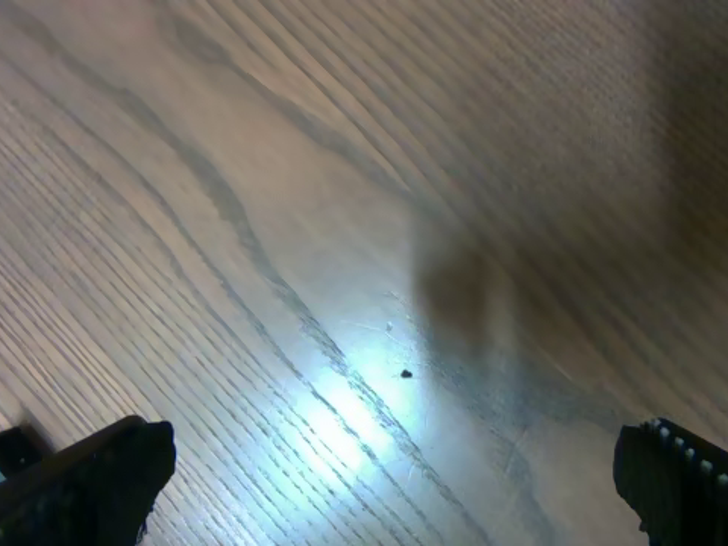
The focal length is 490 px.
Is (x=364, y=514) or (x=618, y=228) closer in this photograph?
(x=618, y=228)

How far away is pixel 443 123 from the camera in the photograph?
0.192 metres

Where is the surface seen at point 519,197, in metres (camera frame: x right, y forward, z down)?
(0.059, 0.184, -0.029)

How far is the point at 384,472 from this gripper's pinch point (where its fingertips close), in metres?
0.111

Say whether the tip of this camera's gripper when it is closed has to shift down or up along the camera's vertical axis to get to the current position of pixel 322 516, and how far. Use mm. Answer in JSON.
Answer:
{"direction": "down", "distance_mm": 66}

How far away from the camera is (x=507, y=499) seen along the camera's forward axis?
0.184m

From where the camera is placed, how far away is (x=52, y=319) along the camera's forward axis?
24.0cm

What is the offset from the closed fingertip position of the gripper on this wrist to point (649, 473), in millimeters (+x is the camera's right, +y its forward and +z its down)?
(48, -8, 4)

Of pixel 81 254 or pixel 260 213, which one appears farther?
pixel 81 254

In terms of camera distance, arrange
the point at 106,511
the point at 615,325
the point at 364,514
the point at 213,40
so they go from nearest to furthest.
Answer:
1. the point at 106,511
2. the point at 615,325
3. the point at 364,514
4. the point at 213,40

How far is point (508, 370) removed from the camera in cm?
18.4

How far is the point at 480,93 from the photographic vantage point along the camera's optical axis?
0.617 ft

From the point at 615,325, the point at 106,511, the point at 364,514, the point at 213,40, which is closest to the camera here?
the point at 106,511

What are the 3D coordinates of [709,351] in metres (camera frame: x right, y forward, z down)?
(0.122, 0.165, 0.028)

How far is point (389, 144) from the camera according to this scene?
19.8 centimetres

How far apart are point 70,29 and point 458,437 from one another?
0.255 metres

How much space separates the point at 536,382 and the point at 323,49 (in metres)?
0.159

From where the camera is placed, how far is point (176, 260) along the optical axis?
22.2 cm

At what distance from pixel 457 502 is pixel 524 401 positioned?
0.048m

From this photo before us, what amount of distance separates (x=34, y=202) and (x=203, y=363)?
117mm

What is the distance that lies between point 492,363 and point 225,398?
0.114 meters

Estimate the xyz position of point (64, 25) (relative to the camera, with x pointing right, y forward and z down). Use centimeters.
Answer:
(-14.1, 24.0, -11.7)

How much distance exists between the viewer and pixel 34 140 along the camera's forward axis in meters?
0.244

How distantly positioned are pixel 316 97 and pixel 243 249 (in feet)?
0.232

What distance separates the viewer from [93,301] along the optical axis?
0.234m

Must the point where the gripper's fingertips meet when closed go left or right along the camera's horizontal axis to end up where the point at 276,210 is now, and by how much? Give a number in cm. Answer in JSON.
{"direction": "left", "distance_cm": 4.2}

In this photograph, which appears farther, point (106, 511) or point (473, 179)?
point (473, 179)
